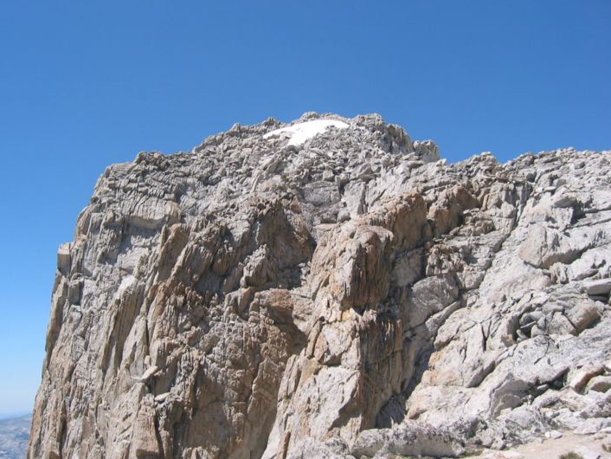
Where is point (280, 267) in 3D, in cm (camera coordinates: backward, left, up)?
(-3287, 160, -245)

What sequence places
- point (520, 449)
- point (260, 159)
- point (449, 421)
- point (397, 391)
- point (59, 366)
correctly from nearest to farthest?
point (520, 449) < point (449, 421) < point (397, 391) < point (59, 366) < point (260, 159)

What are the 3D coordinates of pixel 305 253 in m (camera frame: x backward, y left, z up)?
(-33.84, 0.03, -1.59)

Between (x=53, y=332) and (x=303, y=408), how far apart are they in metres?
24.1

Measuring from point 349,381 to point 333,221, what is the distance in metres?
14.5

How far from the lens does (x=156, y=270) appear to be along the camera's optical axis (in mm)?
32946

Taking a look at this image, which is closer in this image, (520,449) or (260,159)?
(520,449)

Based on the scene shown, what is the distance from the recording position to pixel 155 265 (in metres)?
33.1

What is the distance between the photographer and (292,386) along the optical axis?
27.8 meters

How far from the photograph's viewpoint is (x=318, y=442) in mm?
20377

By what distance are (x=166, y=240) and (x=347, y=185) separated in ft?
46.9

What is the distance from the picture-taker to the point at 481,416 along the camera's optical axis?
1959 cm

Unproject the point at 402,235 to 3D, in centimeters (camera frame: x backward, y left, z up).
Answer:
(-3057, -590, -39)

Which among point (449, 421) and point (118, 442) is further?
point (118, 442)

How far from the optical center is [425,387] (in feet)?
82.9

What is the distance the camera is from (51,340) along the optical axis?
39.6 meters

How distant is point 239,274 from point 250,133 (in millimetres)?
25630

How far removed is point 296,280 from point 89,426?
631 inches

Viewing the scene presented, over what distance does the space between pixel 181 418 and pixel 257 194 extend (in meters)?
16.3

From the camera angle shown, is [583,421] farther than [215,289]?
No

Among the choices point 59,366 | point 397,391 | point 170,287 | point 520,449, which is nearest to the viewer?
point 520,449

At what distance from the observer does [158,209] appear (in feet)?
134

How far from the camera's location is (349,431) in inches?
937
